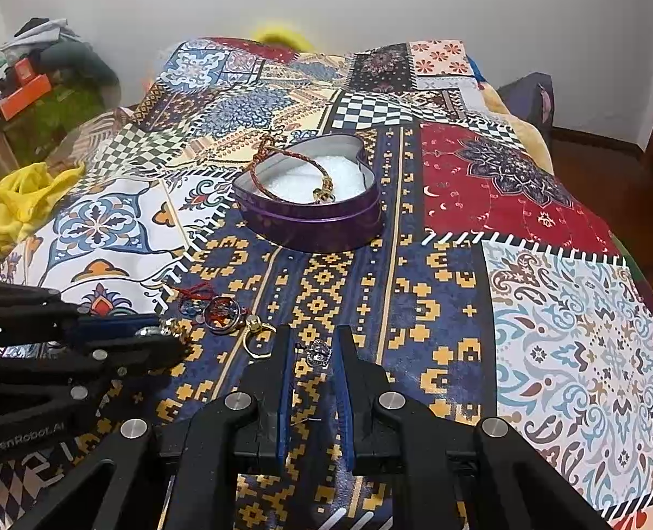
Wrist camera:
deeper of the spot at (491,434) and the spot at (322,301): spot at (322,301)
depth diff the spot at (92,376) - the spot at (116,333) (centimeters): -5
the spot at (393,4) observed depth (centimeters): 105
